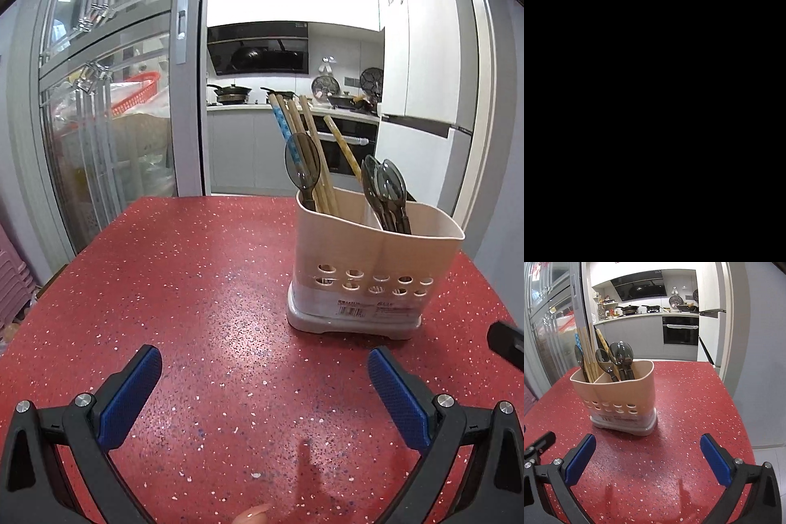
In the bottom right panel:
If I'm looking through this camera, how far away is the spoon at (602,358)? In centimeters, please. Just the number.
21.7

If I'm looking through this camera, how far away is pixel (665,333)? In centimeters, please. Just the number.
172.2

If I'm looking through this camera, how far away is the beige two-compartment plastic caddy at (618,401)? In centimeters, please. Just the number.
19.2

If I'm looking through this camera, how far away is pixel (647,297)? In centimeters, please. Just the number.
179.3

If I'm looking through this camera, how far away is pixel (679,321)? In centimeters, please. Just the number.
156.3

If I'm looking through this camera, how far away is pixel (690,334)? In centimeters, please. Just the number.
164.7

